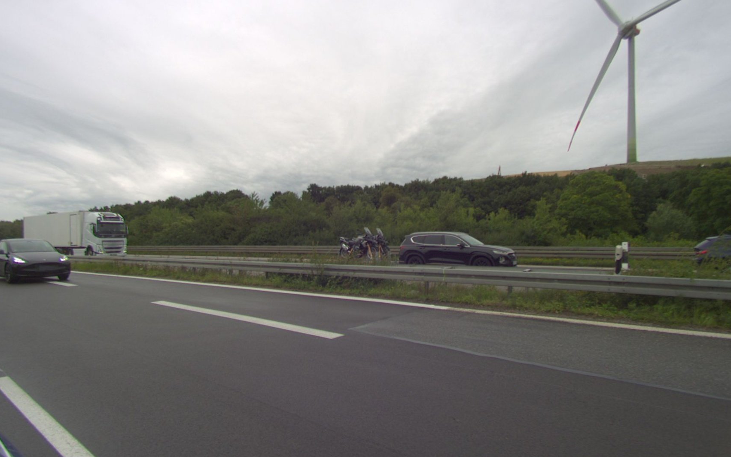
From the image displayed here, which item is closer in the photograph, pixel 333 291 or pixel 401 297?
pixel 401 297

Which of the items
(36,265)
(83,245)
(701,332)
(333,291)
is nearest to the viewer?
(701,332)

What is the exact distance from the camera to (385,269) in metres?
10.7

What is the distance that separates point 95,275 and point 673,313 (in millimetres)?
21956

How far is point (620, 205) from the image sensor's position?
2258 inches

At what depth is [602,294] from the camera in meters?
8.37

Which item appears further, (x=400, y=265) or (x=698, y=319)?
(x=400, y=265)

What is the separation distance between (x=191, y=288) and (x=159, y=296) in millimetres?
2184

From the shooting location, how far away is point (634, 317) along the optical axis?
7.45m

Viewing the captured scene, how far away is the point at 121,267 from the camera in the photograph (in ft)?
63.4

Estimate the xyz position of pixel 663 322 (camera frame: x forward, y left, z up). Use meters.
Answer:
(7.17, -4.80, -1.48)

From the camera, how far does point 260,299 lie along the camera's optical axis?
10595mm

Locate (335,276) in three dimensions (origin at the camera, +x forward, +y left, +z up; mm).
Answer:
(11627, 829, -1278)

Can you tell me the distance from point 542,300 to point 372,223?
31.4m

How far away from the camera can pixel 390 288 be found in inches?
428

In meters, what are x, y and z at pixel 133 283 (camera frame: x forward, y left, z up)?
(15.36, 8.56, -1.96)

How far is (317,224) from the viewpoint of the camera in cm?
3872

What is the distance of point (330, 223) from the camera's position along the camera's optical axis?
38.7m

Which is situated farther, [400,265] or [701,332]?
[400,265]

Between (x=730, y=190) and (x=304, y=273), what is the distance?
5636 centimetres

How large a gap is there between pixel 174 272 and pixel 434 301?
446 inches

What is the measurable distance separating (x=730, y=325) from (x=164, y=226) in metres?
57.1

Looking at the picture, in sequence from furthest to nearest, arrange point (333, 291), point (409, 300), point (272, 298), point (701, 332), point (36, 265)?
1. point (36, 265)
2. point (333, 291)
3. point (272, 298)
4. point (409, 300)
5. point (701, 332)
